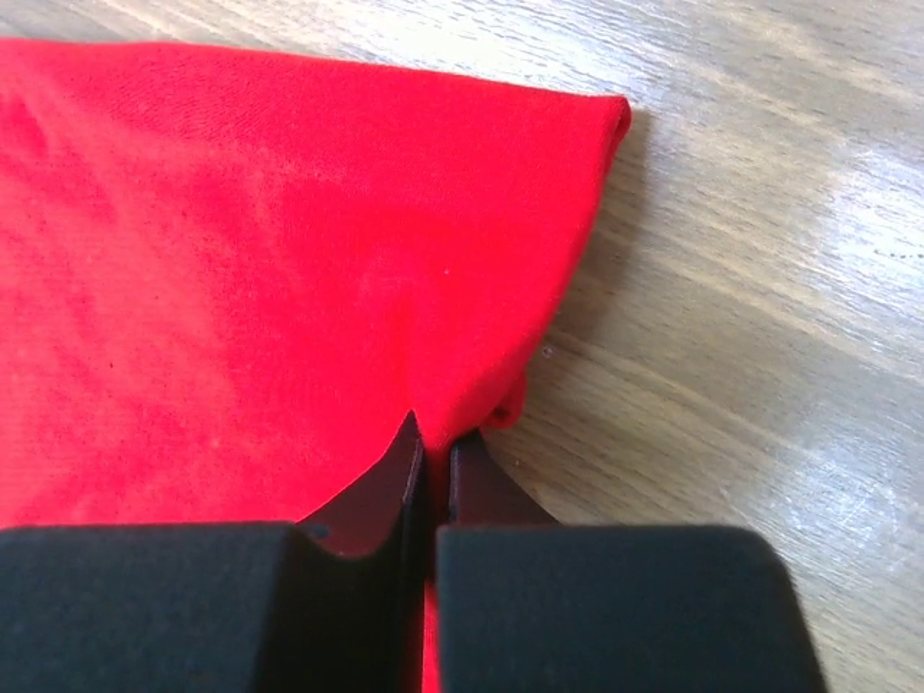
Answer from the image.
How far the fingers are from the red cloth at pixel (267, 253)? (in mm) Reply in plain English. 66 millimeters.
